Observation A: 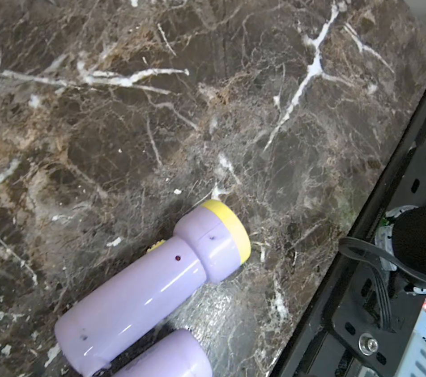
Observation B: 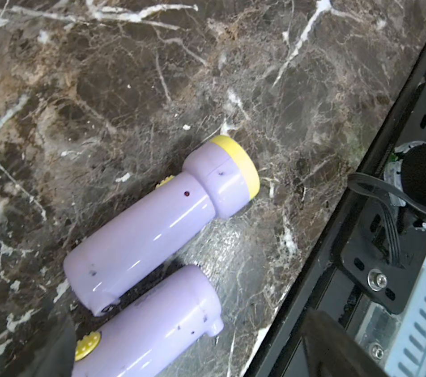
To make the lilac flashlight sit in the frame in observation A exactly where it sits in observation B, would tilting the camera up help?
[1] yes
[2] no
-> 2
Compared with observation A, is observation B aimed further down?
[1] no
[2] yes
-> 2
